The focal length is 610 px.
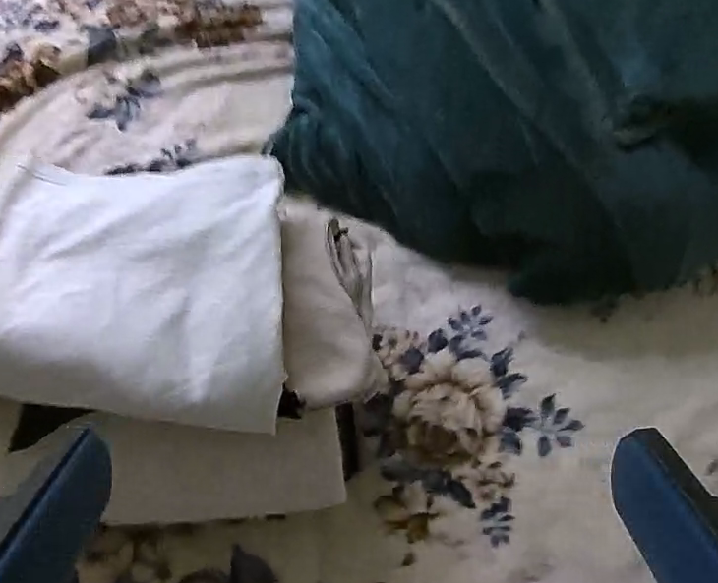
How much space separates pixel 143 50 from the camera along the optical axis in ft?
2.702

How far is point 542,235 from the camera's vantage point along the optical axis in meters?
0.568

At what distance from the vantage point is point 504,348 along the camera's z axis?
0.587 m

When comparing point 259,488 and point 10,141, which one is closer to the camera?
point 259,488

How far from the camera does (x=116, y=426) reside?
0.414 m

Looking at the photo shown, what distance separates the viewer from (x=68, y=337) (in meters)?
0.370

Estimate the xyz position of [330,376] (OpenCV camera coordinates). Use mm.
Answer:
(-20, 59, 432)

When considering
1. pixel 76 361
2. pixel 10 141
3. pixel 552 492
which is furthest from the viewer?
pixel 10 141

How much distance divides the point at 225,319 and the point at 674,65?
1.263 feet

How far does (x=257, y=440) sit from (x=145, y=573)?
0.181 meters

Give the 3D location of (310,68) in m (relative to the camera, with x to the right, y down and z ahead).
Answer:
(-0.060, -0.273, 0.723)

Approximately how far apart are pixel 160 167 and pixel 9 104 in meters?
0.304

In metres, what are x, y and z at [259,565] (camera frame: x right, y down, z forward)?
(-0.084, 0.236, 0.488)

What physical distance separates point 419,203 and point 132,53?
1.683 feet

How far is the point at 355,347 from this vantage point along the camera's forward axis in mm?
451

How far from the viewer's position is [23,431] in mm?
406

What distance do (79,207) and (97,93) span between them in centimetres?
43.0

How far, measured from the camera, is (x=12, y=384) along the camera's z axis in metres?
0.368

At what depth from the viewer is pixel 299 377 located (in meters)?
0.429

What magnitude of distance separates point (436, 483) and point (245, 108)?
0.506 meters

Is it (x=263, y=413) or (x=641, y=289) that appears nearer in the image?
(x=263, y=413)

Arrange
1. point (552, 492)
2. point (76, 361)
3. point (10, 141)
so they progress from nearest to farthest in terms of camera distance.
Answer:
1. point (76, 361)
2. point (552, 492)
3. point (10, 141)

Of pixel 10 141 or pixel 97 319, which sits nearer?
pixel 97 319
